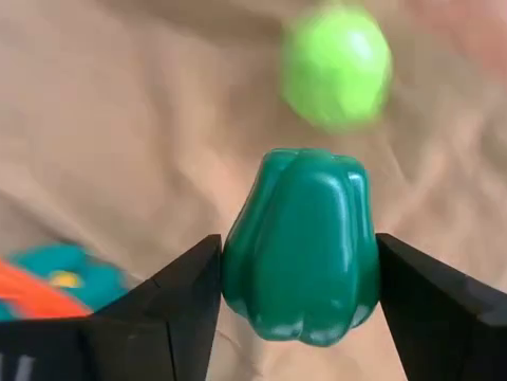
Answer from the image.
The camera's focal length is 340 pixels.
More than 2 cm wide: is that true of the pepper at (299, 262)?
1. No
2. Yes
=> 2
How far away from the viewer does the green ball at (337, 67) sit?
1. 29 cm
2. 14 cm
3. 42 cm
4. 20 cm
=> 2
